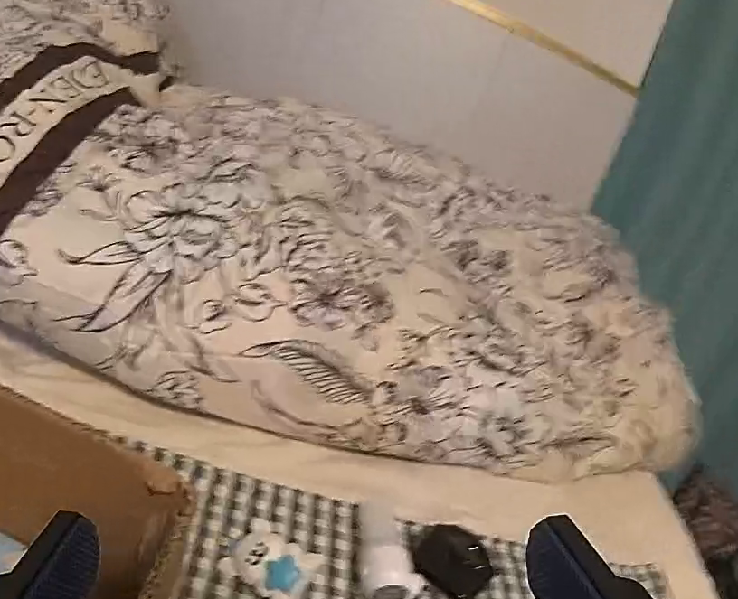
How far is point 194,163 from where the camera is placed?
1.914 ft

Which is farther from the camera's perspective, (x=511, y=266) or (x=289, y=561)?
(x=511, y=266)

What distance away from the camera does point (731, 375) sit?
147.6cm

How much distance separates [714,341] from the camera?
1.43 m

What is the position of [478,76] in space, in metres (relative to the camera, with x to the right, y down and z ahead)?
(0.248, -0.494, 1.148)

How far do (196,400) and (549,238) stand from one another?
56.7cm

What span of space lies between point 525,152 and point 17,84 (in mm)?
1033

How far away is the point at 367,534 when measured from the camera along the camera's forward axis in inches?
17.63

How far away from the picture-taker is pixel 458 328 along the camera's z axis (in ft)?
2.05

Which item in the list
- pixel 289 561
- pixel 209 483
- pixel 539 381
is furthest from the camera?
pixel 539 381

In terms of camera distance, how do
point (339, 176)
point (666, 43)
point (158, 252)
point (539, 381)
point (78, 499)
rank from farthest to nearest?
point (666, 43) → point (339, 176) → point (539, 381) → point (158, 252) → point (78, 499)

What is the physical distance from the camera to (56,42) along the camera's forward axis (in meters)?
0.54

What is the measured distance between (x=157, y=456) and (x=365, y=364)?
0.22m

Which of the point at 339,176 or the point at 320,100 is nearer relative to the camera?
the point at 339,176

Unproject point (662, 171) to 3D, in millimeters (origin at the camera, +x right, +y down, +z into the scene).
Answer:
(742, -339, 1246)

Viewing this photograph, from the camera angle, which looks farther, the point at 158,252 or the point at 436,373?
the point at 436,373

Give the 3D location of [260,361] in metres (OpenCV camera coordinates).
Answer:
(-0.102, 0.058, 0.513)

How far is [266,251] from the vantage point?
0.55 meters

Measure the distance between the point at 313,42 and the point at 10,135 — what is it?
0.81 metres

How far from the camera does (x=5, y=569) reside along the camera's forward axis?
27.5cm

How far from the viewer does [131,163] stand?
515 millimetres

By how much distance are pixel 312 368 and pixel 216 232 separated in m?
0.16

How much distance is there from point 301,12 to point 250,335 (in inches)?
34.72
